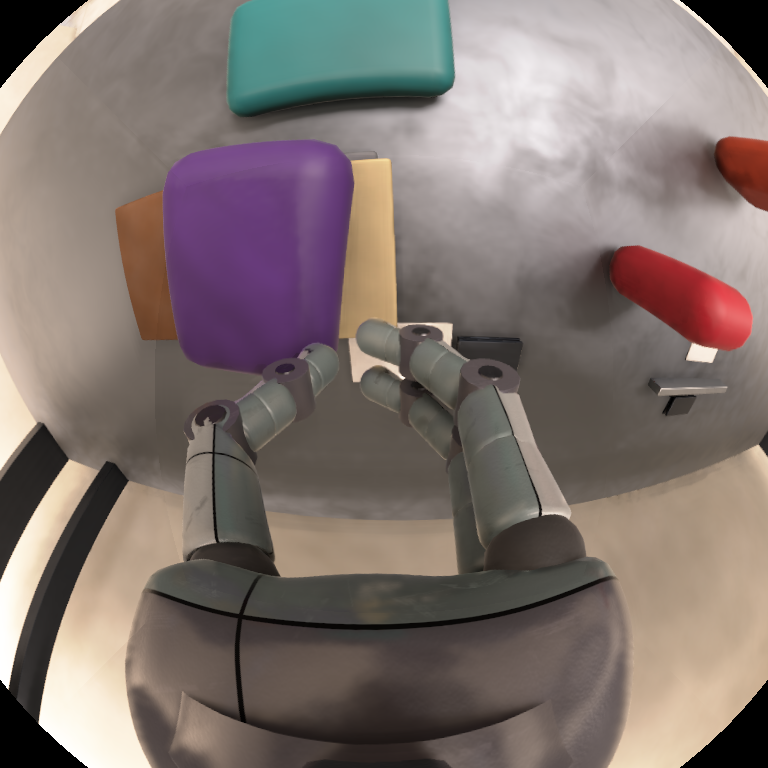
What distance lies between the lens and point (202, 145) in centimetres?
14.9

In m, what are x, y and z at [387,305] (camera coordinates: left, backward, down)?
(-0.002, -0.203, -0.056)

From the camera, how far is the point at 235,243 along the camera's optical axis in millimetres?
123

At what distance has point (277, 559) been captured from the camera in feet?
1.440

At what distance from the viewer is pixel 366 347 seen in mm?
113

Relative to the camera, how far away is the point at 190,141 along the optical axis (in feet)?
0.474

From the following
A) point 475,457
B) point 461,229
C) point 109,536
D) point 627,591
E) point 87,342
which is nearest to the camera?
point 475,457

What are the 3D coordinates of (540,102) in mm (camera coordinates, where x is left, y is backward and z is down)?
(-119, -124, -215)

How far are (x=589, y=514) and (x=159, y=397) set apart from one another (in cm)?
79.1

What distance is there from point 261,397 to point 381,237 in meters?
0.137

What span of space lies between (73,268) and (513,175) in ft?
1.602

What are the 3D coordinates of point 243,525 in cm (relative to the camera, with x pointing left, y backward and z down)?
(3.0, -5.2, 3.0)

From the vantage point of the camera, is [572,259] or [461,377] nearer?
[461,377]

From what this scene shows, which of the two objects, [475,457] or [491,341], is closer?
[475,457]

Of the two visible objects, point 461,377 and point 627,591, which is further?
point 627,591

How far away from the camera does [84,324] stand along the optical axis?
0.240 metres

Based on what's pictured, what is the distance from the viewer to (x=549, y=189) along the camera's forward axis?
0.167m

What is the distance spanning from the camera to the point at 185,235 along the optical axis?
0.387ft

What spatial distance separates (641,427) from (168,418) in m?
0.676

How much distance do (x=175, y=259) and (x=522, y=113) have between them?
0.258m

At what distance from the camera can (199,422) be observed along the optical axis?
0.075 meters

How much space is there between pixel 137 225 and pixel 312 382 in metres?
0.216

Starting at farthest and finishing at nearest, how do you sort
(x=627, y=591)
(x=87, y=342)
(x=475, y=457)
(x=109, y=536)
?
(x=109, y=536) → (x=627, y=591) → (x=87, y=342) → (x=475, y=457)
